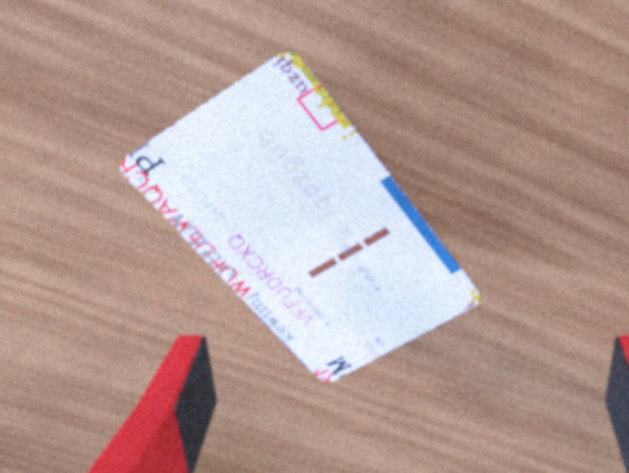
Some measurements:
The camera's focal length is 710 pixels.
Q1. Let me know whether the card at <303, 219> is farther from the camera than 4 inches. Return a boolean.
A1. True

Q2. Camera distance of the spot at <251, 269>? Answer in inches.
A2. 7.6 inches.

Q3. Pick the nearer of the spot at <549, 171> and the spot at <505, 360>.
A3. The spot at <549, 171>.

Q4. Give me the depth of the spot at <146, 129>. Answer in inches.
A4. 6.9 inches.

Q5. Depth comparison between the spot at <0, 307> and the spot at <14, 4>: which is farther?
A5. The spot at <0, 307>.

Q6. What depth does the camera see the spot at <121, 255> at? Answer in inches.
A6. 7.7 inches.

